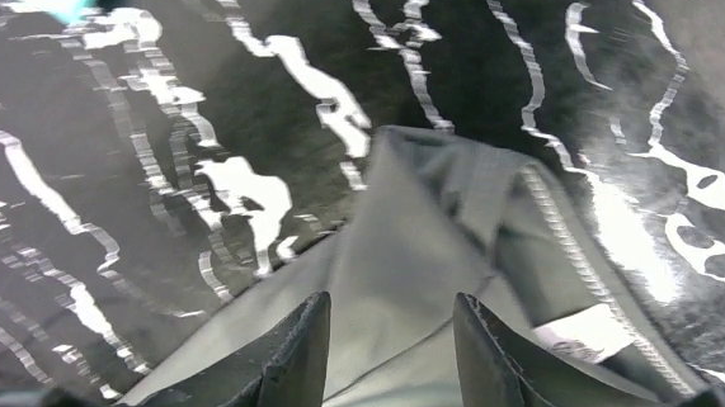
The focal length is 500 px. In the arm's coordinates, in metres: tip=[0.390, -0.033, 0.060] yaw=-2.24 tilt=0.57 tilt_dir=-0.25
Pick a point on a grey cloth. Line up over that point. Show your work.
Grey cloth: pixel (457, 216)
Where the gripper would land: (415, 262)
Offset right in the picture ≈ 0.014 m
Offset up in the picture ≈ 0.018 m
Picture right, in the arm's axes = (cos(yaw), sin(yaw)) = (cos(-2.24), sin(-2.24)) = (-0.620, -0.784)
Picture up, in the arm's axes = (-sin(yaw), cos(yaw)) = (0.784, -0.620)
Move = offset right × picture right + offset up × picture up = 0.014 × (-0.620, -0.784) + 0.018 × (0.784, -0.620) = (0.005, -0.022) m
New position = tip + move = (0.390, -0.033) + (0.005, -0.022) = (0.395, -0.055) m
Distance to move = √(0.005² + (-0.022)²) = 0.023 m
Lined up before moving (within 0.02 m)? 0.023 ≥ 0.02, so no
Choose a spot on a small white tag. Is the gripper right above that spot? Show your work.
Small white tag: pixel (589, 336)
Where the gripper would land: (415, 262)
Offset right in the picture ≈ 0.065 m
Offset up in the picture ≈ -0.033 m
Picture right, in the arm's axes = (cos(yaw), sin(yaw)) = (cos(-2.24), sin(-2.24)) = (-0.620, -0.784)
Picture up, in the arm's axes = (-sin(yaw), cos(yaw)) = (0.784, -0.620)
Move = offset right × picture right + offset up × picture up = 0.065 × (-0.620, -0.784) + (-0.033) × (0.784, -0.620) = (-0.066, -0.031) m
New position = tip + move = (0.390, -0.033) + (-0.066, -0.031) = (0.324, -0.064) m
Distance to move = √((-0.066)² + (-0.031)²) = 0.073 m
Lined up (within 0.02 m)? 0.073 ≥ 0.02, so no
